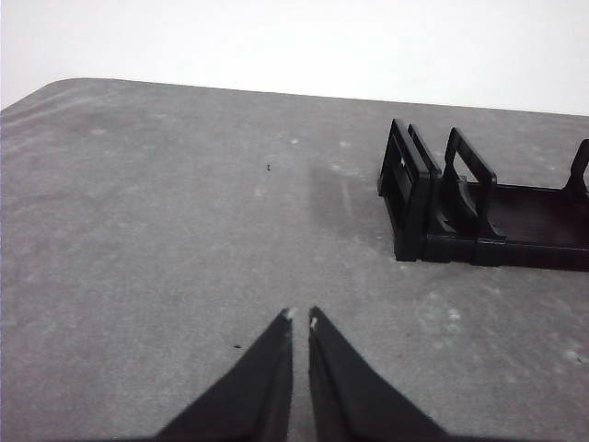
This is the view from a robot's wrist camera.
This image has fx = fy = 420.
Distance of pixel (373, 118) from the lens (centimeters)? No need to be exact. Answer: I'd say 64 cm.
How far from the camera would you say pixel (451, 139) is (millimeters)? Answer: Roughly 403 mm from the viewpoint.
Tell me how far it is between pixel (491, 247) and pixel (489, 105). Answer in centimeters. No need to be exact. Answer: It's about 47 cm.
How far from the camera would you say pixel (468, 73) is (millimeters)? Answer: Estimated at 692 mm.
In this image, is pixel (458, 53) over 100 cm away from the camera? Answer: no
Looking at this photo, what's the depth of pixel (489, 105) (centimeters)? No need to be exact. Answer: The depth is 72 cm.
